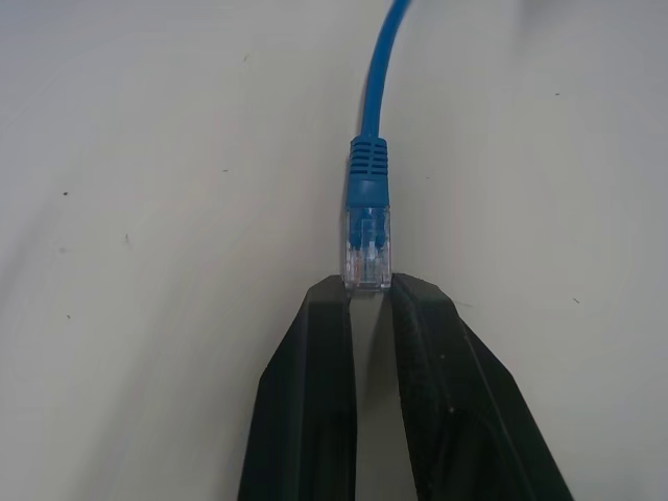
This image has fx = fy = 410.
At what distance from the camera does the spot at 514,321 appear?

approximately 9.9 centimetres

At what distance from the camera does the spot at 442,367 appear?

approximately 6.5 centimetres

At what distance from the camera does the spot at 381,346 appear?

approximately 9.6 centimetres

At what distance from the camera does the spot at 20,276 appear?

approximately 10.8 centimetres

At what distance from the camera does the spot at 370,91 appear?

approximately 11.8 centimetres

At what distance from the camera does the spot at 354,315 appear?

approximately 9.9 centimetres

